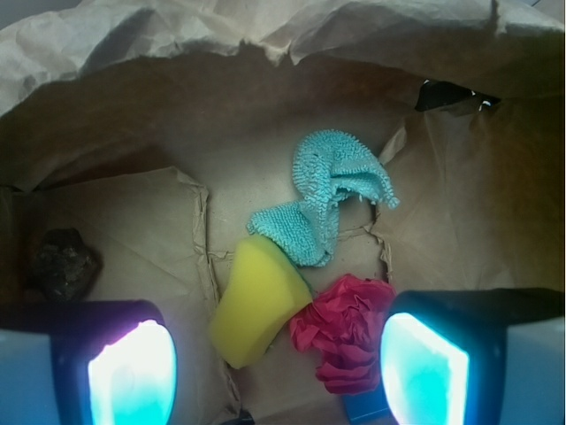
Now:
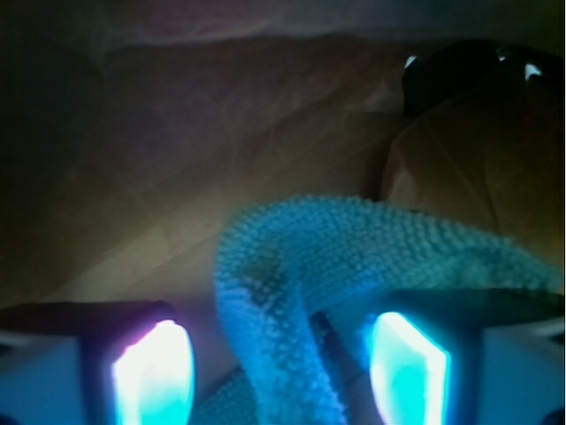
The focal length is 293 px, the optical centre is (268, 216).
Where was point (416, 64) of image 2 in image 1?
[429, 84]
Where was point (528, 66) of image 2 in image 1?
[485, 101]
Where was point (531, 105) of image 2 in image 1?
[480, 121]
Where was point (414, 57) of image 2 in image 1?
[428, 80]
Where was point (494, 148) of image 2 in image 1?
[455, 139]
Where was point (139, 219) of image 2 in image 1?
[267, 116]
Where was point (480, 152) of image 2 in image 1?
[447, 140]
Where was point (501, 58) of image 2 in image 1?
[473, 93]
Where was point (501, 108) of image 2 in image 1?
[464, 119]
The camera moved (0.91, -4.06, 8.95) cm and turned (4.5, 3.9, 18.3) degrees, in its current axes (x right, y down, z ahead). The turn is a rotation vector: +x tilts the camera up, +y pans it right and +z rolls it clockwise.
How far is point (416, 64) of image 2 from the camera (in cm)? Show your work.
Match in image 1: (429, 84)
Lens distortion: too large to triangulate
Depth by eye: about 8.9 cm
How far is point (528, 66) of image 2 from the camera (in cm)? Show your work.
Match in image 1: (485, 101)
Lens distortion: too large to triangulate
Depth by eye: about 7.6 cm
